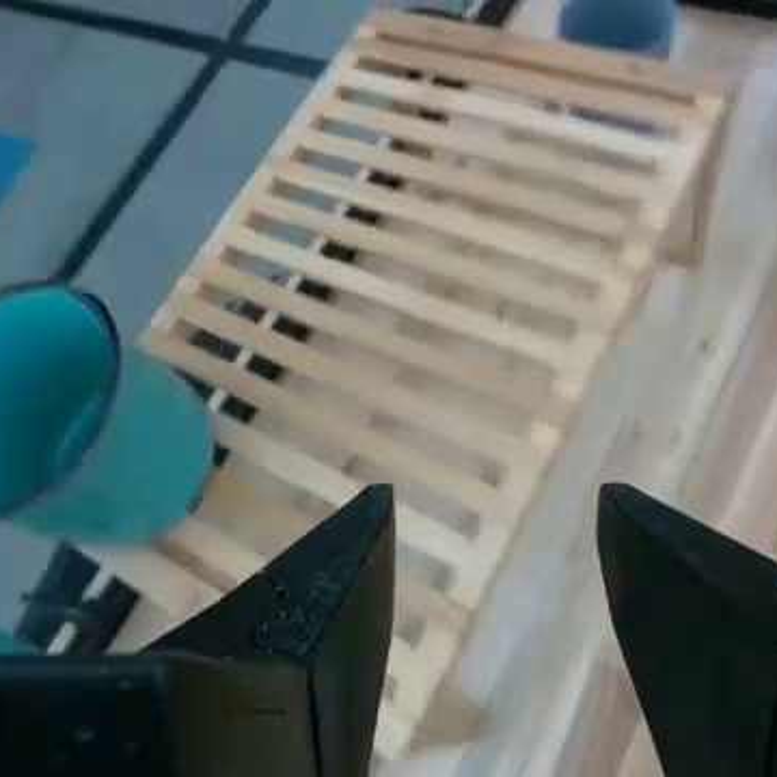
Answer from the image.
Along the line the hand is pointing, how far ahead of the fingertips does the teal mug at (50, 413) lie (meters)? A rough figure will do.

Around 0.22 meters forward.

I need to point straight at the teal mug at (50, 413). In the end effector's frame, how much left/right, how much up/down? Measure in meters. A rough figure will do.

It's 0.20 meters to the left and 0.07 meters down.

